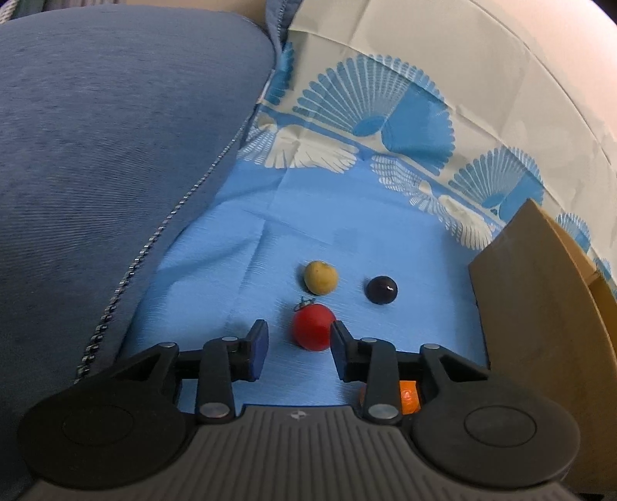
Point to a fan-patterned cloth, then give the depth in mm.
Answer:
[386, 115], 403 mm

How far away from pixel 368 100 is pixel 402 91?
0.196ft

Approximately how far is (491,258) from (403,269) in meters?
0.137

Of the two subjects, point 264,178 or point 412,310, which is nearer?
point 412,310

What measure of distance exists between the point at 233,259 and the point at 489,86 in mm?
503

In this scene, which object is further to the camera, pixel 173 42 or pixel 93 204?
pixel 173 42

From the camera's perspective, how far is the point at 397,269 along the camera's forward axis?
0.941ft

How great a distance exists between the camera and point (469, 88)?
36.0 centimetres

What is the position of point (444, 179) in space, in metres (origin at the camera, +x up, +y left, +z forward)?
(0.141, -0.257, 0.455)

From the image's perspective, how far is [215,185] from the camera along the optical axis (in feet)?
0.866

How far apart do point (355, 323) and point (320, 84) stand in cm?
34.6

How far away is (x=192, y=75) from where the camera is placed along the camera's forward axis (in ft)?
0.460

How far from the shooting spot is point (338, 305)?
0.755 feet

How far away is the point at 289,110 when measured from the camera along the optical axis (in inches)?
15.75

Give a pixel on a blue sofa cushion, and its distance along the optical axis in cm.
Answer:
(96, 135), 7.9 cm

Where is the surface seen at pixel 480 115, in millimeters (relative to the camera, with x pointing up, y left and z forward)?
(249, -315, 382)

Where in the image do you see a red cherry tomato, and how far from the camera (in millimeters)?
(313, 326), 181 millimeters

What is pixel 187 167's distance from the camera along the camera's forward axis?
0.597 ft

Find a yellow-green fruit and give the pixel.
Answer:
(320, 277)

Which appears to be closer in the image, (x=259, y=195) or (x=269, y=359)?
(x=269, y=359)

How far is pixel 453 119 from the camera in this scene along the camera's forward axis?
393 mm

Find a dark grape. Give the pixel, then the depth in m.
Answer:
(381, 290), 0.239 m
